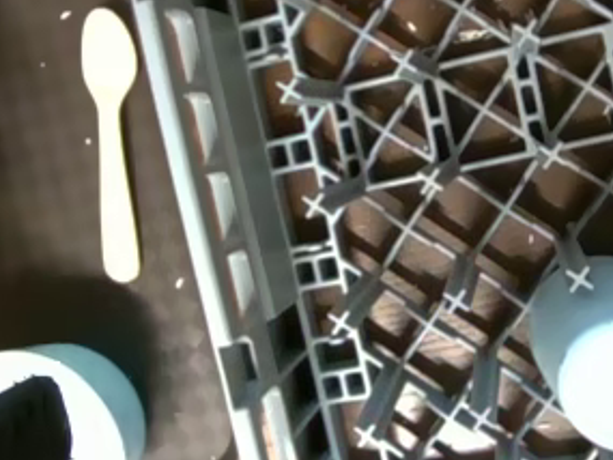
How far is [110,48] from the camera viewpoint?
41.7cm

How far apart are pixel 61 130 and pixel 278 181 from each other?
5.71 inches

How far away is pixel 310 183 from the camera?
399 millimetres

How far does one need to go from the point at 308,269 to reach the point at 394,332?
61mm

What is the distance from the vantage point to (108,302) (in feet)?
1.485

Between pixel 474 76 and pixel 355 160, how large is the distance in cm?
7.9

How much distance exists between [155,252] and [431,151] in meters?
0.179

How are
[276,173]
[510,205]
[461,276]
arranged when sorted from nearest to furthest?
1. [461,276]
2. [510,205]
3. [276,173]

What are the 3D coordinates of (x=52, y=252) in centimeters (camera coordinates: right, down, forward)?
(-15.5, 1.3, 45.9)

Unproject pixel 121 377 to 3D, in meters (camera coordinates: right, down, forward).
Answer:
(-0.110, 0.088, 0.450)

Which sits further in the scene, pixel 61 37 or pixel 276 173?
pixel 61 37

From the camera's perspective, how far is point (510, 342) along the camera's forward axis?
381 mm

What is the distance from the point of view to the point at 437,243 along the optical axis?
0.376 metres

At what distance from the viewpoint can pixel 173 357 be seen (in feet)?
1.462

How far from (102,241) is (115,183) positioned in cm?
3.8

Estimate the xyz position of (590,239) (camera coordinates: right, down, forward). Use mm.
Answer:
(152, 5, 359)

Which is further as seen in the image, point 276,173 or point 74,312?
point 74,312

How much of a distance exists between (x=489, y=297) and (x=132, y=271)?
0.213 meters

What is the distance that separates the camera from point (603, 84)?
342mm

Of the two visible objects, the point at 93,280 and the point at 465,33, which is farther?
the point at 93,280

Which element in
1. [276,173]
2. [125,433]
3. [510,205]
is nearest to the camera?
[510,205]

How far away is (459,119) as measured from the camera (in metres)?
0.367

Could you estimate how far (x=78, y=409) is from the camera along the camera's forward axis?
1.425 ft
